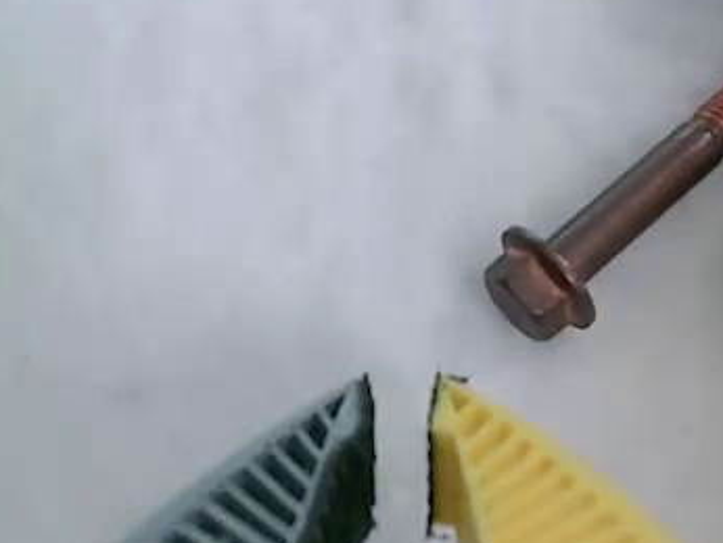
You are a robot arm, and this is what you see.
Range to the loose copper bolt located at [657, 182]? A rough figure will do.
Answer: 152 mm from the camera.
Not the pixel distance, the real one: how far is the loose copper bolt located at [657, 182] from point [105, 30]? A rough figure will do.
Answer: 106 mm or so.
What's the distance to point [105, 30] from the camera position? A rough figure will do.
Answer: 181 mm.
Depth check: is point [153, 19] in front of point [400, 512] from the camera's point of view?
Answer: nope
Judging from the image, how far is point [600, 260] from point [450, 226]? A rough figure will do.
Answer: I'd say 27 mm.
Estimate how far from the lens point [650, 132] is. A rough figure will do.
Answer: Looks like 162 mm.
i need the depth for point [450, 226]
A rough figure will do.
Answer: 162 mm, roughly.
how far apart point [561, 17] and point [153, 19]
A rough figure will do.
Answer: Around 77 mm.
